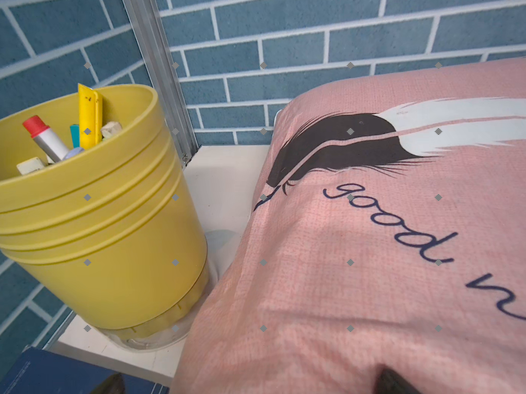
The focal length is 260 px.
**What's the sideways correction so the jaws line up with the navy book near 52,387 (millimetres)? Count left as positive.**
+171

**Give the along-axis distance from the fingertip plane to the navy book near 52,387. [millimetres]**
69

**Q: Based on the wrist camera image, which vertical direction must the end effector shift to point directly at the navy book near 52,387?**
down

